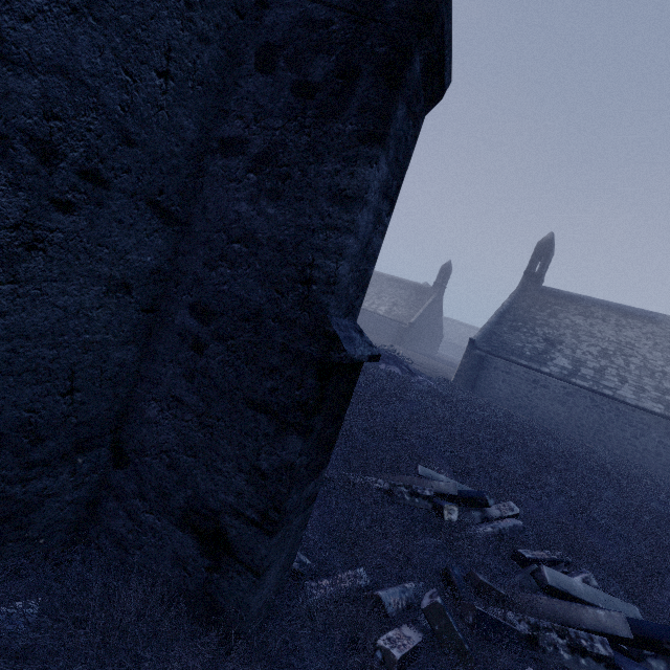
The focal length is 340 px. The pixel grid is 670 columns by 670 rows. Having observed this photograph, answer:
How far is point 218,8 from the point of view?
1.81 meters

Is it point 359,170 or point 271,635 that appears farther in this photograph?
point 271,635

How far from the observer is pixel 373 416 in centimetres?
703

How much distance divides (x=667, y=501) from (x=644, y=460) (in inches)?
309

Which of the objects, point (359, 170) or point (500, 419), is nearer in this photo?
point (359, 170)

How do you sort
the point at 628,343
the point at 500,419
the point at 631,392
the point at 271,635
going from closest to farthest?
1. the point at 271,635
2. the point at 500,419
3. the point at 631,392
4. the point at 628,343

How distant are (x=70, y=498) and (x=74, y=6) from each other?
258 centimetres

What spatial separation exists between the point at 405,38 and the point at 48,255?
6.76ft

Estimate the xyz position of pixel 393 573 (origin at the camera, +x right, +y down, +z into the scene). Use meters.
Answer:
(0.53, 2.19, 3.08)

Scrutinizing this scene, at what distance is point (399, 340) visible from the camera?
41812mm

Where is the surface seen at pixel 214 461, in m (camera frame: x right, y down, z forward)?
(-0.72, 0.75, 1.99)

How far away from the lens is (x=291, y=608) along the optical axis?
2461 millimetres

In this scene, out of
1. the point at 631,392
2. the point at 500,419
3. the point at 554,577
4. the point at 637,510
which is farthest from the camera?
the point at 631,392

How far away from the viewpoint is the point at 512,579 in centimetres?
356

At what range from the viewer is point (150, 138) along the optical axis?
1.78 meters

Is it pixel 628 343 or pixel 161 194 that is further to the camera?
pixel 628 343

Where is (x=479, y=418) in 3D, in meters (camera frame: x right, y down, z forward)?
(5.06, 2.90, 11.68)

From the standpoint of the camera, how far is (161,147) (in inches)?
72.1

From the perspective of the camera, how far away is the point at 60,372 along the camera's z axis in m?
1.83

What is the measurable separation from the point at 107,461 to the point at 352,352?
1802 mm

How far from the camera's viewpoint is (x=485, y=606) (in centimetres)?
292

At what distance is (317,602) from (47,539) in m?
1.81

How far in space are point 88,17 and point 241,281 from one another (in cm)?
129
